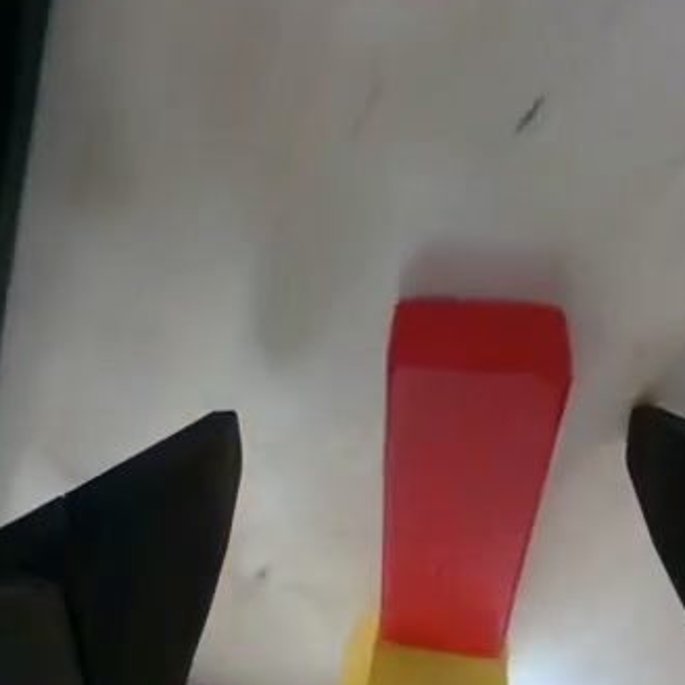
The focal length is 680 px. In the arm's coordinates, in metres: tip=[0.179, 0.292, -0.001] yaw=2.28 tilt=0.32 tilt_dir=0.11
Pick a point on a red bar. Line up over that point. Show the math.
Red bar: pixel (470, 462)
Spot straight below the gripper: (434, 442)
Error right in the image ~ 0.007 m
Error up in the image ~ 0.005 m (measured parallel to the ground, though from here the point appears below the landing spot)
Image right, in the arm's axes = (cos(yaw), sin(yaw)) = (cos(2.28), sin(2.28)) = (-0.651, 0.759)
Image up, in the arm's axes = (-sin(yaw), cos(yaw)) = (-0.759, -0.651)
Move = error right * image right + error up * image up = 0.007 * (-0.651, 0.759) + 0.005 * (-0.759, -0.651) = (-0.008, 0.002) m
Goal = tip + move = (0.179, 0.292) + (-0.008, 0.002) = (0.171, 0.294) m
Distance to move = sqrt((-0.008)**2 + 0.002**2) = 0.008 m
Already lined up (within 0.02 m)? 0.008 < 0.02, so yes
